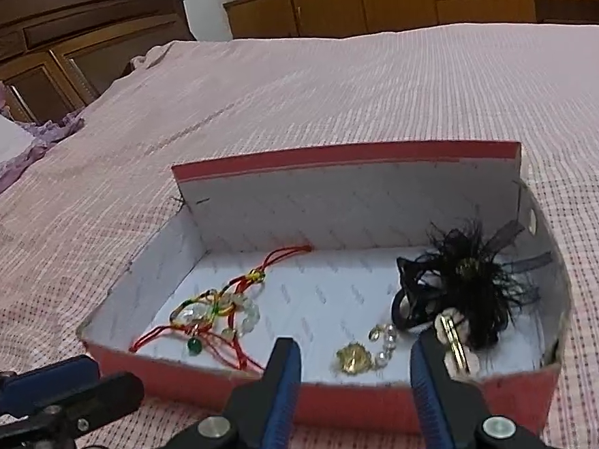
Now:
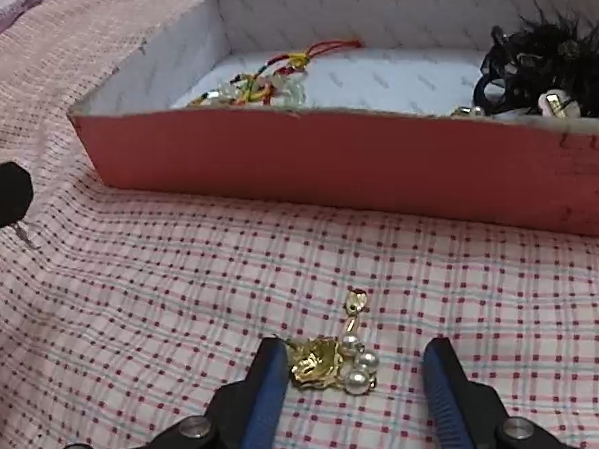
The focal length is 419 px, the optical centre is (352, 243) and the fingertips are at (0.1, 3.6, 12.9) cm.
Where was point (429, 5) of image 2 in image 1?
[364, 211]
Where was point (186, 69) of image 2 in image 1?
[167, 275]
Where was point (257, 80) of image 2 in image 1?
[222, 297]
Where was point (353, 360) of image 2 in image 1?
out of view
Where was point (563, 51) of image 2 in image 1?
[460, 271]
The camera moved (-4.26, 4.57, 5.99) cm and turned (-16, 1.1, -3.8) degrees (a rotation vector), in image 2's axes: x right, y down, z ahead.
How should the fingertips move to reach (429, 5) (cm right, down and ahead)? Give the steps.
Same point in image 1: (364, 211)
Lens distortion: too large to triangulate
Depth ≈ 23.4 cm
Right of the camera ≈ 5.0 cm
Down from the camera ≈ -15.3 cm
From the fingertips = (right, down, depth) - fingertips = (5.0, -15.3, 23.4) - (0.1, 3.6, 12.9) = (4.9, -18.9, 10.5) cm
If I closed now, would that point be between the fingertips? no
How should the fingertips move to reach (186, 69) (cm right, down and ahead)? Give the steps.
Same point in image 1: (167, 275)
Lens distortion: too large to triangulate
Depth ≈ 24.7 cm
Right of the camera ≈ -11.1 cm
Down from the camera ≈ -11.7 cm
From the fingertips = (right, down, depth) - fingertips = (-11.1, -11.7, 24.7) - (0.1, 3.6, 12.9) = (-11.2, -15.3, 11.8) cm
If I closed now, would that point be between the fingertips? no
